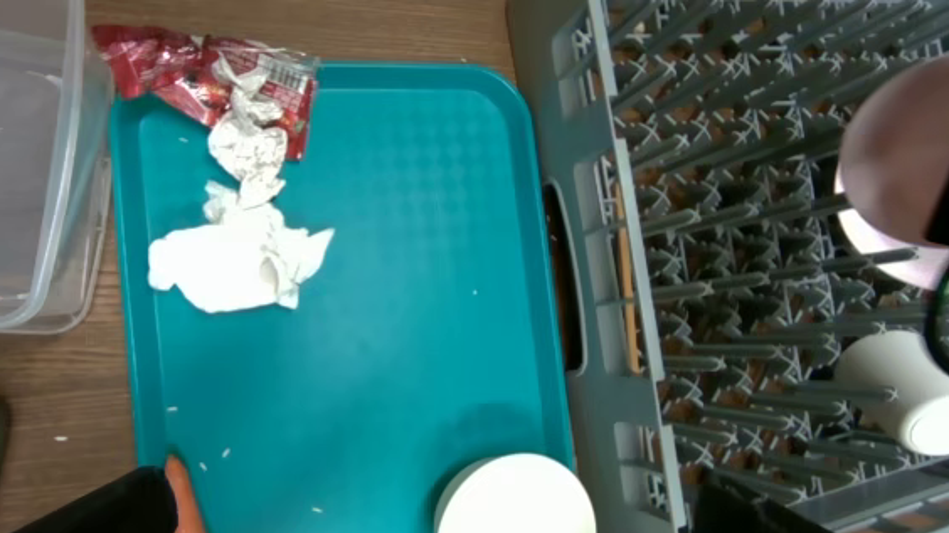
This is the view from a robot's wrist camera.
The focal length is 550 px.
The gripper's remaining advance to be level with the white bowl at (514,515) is 0.201 m.
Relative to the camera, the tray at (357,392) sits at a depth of 0.394 m.
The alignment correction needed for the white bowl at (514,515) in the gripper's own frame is 0.053 m to the right and 0.222 m down.
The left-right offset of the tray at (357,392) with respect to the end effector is 0.057 m to the left.
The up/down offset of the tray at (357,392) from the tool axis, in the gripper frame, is 0.159 m down.
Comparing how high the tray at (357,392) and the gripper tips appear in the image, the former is higher.
